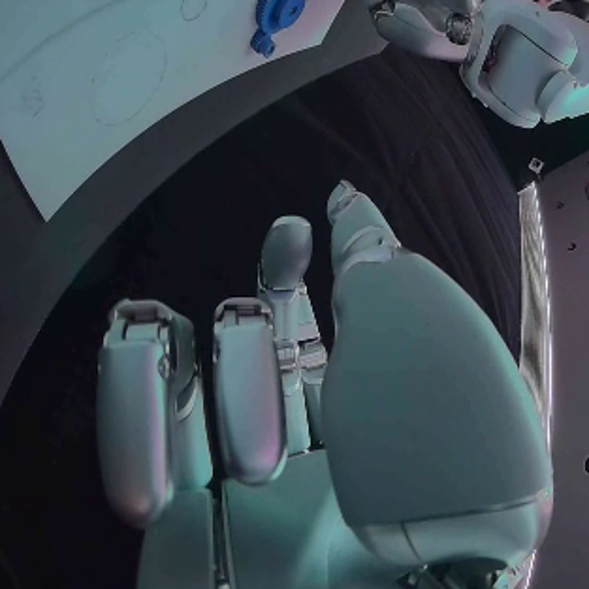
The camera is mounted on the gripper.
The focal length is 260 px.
I'm wondering how far the spot at pixel (334, 91) is from the spot at pixel (271, 164). Answer in cm.
Answer:
About 43.1 centimetres.
Distance from the spot at pixel (328, 98) to the spot at pixel (448, 191)? Answer in cm.
Answer:
About 71.5 centimetres.
For this image, determine the depth of the spot at pixel (414, 85). Answer in cm.
Answer:
About 121.8 centimetres.
Is the spot at pixel (271, 164) less than 81 centimetres out from the lens?
Answer:
Yes.
